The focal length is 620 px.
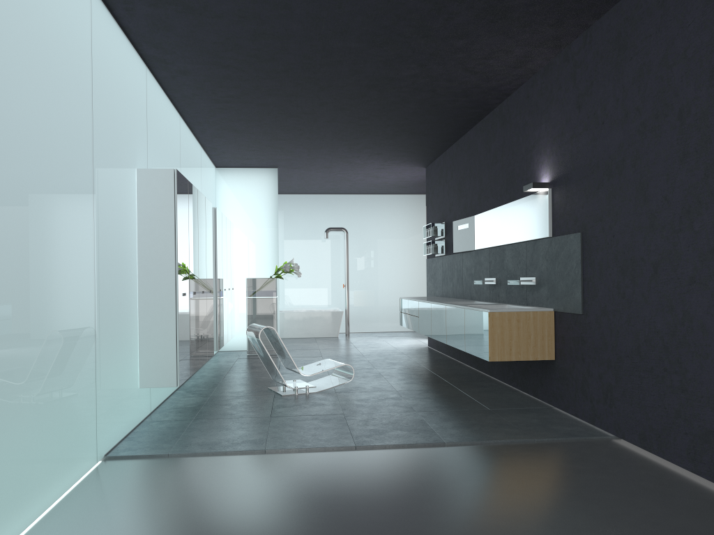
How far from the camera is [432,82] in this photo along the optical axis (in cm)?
743

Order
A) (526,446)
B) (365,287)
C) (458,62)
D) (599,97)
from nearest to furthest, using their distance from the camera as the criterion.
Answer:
(526,446) → (599,97) → (458,62) → (365,287)

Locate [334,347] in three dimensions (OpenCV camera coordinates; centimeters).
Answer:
(-48, 142, 1308)

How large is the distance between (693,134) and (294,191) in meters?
12.7

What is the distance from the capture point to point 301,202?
16658mm

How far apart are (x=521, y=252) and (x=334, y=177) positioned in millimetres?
7237

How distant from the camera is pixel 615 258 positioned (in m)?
5.44

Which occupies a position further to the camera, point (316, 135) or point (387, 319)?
point (387, 319)

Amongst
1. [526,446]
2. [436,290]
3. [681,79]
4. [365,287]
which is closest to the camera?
[681,79]

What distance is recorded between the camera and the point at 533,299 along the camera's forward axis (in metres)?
7.25

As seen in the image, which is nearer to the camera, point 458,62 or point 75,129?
point 75,129

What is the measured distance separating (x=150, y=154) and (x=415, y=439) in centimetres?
422

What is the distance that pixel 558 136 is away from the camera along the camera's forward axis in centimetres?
656

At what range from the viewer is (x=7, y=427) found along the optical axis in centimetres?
337

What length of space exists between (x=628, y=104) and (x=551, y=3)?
1.11 m

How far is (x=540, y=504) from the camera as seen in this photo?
154 inches

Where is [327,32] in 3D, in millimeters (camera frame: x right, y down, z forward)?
(-283, -2372, 5893)

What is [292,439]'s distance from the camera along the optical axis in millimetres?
5510

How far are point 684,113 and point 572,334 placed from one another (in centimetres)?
255

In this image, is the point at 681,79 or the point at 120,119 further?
the point at 120,119

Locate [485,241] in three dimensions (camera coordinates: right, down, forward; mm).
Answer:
(1867, -575, 8970)

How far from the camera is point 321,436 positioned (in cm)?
562

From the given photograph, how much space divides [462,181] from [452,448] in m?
6.00
